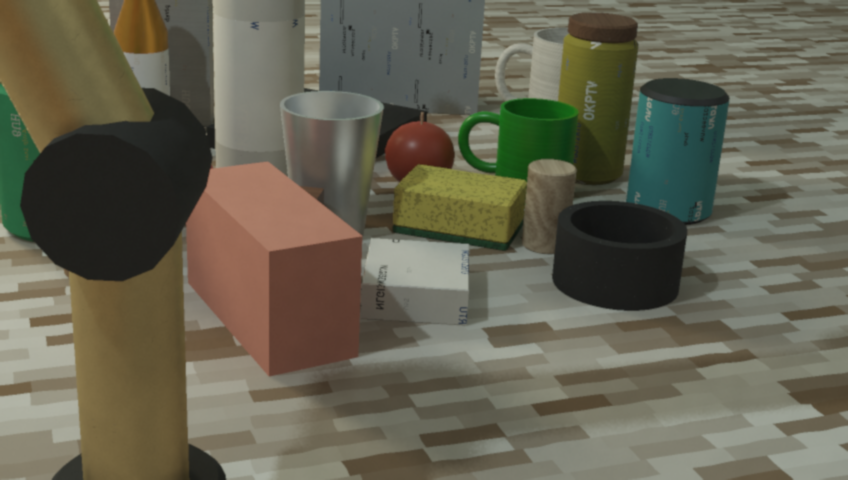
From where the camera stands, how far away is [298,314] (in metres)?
0.721

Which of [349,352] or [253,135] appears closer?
[349,352]

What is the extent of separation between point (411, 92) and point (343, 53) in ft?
0.272

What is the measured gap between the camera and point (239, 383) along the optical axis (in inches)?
28.25

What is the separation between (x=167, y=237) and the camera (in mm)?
474

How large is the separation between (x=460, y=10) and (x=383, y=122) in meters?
0.161

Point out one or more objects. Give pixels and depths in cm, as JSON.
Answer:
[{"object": "jar", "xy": [599, 91], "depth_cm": 104.2}, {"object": "mug", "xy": [524, 135], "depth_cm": 100.1}]

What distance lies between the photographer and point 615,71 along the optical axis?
1.037 meters

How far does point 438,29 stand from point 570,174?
38.1cm

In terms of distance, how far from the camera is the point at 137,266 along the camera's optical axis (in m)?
0.479

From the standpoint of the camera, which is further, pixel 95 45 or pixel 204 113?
pixel 204 113

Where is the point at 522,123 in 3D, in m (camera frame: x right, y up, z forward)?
(0.083, 0.098, 0.998)

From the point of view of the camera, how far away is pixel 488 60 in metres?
1.500

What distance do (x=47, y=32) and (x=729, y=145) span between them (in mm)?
889

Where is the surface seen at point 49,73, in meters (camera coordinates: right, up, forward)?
(-0.146, 0.065, 0.460)

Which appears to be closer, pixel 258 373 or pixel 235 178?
pixel 258 373

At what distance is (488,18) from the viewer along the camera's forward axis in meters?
1.736

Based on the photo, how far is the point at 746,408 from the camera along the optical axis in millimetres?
721
